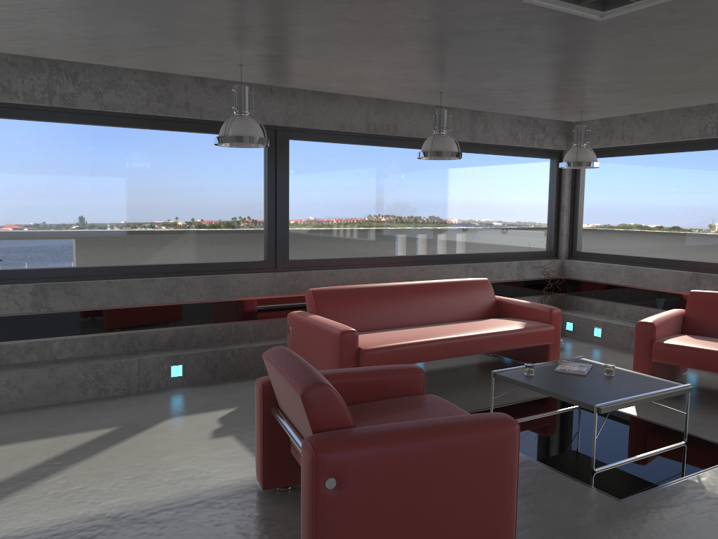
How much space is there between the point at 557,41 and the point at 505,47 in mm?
312

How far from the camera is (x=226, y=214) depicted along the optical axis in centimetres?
622

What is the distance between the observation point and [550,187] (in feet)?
28.1

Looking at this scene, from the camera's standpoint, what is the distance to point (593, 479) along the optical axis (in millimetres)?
3841

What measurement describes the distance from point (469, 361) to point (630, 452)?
8.39 ft

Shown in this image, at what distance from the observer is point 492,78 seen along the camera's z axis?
476 cm

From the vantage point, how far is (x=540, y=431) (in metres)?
4.66

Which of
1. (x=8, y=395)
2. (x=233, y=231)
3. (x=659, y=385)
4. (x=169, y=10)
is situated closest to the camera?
(x=169, y=10)

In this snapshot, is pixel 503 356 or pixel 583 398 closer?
pixel 583 398

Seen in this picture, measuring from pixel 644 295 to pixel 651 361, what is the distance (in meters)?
2.21

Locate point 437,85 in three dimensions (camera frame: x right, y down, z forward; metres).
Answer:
(0.63, -1.49, 5.04)

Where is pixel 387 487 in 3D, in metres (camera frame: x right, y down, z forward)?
(0.12, 0.94, 2.68)

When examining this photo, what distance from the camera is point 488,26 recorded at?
339cm

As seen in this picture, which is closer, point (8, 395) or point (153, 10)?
point (153, 10)

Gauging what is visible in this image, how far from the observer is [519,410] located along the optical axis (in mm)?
5147

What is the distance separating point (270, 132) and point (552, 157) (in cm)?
413

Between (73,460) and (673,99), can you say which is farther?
(673,99)

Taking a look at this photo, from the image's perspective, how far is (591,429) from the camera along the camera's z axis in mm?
4725

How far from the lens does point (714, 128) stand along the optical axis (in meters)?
6.76

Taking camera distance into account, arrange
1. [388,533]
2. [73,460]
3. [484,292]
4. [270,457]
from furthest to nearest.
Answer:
[484,292] → [73,460] → [270,457] → [388,533]

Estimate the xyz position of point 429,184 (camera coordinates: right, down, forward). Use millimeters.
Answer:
(849, -1026, 7492)

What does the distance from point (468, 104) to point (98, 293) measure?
3.82 meters

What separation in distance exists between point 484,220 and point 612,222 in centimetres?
170
